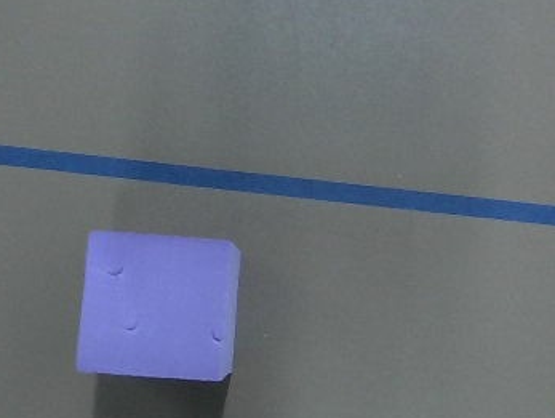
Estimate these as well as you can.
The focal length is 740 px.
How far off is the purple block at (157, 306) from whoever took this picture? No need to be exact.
31 cm

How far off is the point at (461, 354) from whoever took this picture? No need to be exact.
36 cm

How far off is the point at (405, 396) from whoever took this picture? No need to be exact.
36 cm

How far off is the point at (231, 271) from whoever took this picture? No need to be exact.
31 cm

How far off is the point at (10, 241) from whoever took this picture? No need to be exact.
37 cm

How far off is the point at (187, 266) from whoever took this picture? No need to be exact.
31 cm

